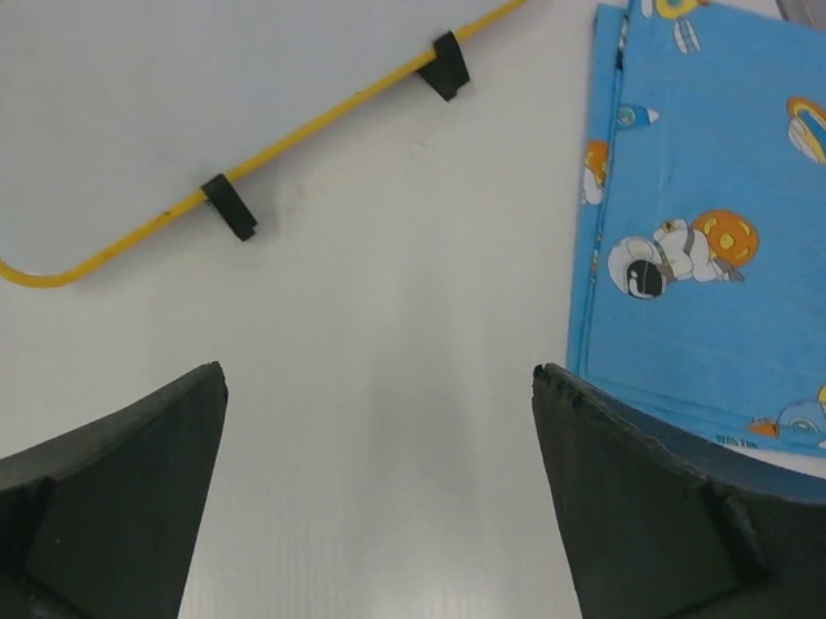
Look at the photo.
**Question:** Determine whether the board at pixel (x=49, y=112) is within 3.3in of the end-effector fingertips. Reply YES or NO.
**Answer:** NO.

